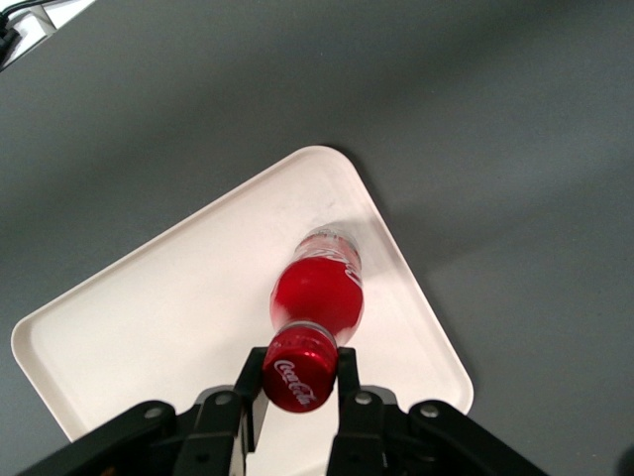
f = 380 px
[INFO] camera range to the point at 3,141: 327mm.
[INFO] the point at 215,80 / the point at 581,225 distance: 309mm.
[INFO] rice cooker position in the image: Not in this picture.
